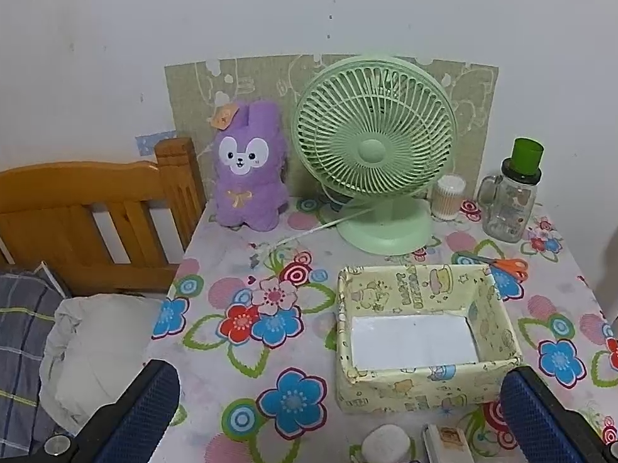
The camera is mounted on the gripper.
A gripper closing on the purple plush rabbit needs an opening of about 11.6 cm.
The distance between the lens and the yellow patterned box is 49.7 cm.
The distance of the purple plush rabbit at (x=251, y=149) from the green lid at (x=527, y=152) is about 45.3 cm.
